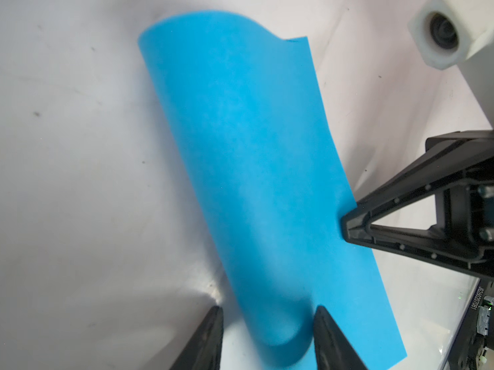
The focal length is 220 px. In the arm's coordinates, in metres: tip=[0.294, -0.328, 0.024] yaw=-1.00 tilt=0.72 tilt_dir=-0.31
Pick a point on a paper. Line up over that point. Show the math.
Paper: at (256, 172)
Going straight down, the gripper lands at: (262, 318)
Gap right in the image: about -0.005 m
Gap up in the image: about 0.058 m
Image right, in the arm's axes = (cos(yaw), sin(yaw)) = (cos(-1.00), sin(-1.00)) = (0.540, -0.841)
Image up, in the arm's axes = (-sin(yaw), cos(yaw)) = (0.841, 0.540)
Move = gap right * image right + gap up * image up = -0.005 * (0.540, -0.841) + 0.058 * (0.841, 0.540) = (0.046, 0.036) m
Target = tip + move = (0.294, -0.328) + (0.046, 0.036) = (0.340, -0.292) m
Distance to move = sqrt(0.046^2 + 0.036^2) = 0.058 m
Lined up to begin with (within 0.02 m)? 0.058 >= 0.02, so no
